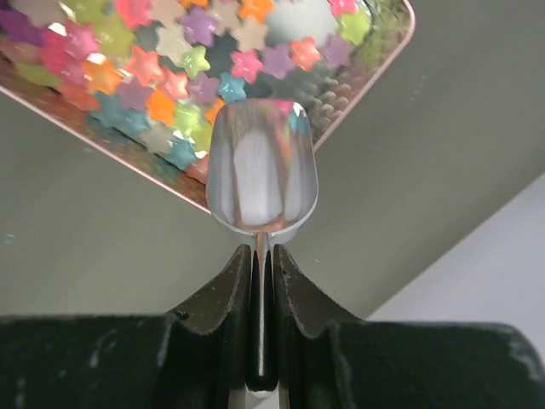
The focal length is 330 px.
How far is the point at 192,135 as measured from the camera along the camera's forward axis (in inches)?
8.92

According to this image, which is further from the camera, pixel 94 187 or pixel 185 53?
pixel 94 187

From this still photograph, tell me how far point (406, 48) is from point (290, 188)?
0.19 meters

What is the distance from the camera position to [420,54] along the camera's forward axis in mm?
260

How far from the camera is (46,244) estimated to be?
241 millimetres

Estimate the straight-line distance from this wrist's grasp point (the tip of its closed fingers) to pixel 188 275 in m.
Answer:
0.17

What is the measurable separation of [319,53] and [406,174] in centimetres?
14.8

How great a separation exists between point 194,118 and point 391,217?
221 millimetres

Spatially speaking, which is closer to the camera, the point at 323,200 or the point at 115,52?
the point at 115,52

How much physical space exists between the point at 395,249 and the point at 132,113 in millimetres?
292

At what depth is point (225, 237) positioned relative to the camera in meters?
0.29

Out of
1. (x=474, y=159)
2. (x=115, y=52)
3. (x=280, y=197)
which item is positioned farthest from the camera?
(x=474, y=159)

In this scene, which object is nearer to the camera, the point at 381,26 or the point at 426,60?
the point at 381,26

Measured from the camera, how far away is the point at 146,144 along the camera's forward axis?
8.80 inches

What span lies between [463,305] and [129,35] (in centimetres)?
43.7

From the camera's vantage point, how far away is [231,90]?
22.3 cm

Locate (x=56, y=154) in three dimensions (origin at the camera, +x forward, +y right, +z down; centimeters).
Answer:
(21.3, -13.9, -3.4)

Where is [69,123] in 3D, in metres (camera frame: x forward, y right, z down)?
(0.180, -0.111, -0.046)

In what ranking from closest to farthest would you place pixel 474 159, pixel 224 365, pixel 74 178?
pixel 224 365, pixel 74 178, pixel 474 159

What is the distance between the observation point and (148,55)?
0.648 feet

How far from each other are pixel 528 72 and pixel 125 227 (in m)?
0.38

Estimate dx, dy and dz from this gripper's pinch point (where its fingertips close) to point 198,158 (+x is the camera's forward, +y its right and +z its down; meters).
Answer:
(0.088, -0.048, -0.054)

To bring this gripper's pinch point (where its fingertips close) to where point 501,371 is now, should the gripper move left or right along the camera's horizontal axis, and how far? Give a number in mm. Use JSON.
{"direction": "right", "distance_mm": 25}

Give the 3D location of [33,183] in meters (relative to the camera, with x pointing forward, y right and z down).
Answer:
(0.218, -0.158, -0.016)

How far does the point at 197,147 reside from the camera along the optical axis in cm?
23.2

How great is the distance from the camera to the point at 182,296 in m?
0.30

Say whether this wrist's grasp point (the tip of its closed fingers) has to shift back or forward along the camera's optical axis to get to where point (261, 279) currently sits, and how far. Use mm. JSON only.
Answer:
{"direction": "back", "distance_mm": 38}
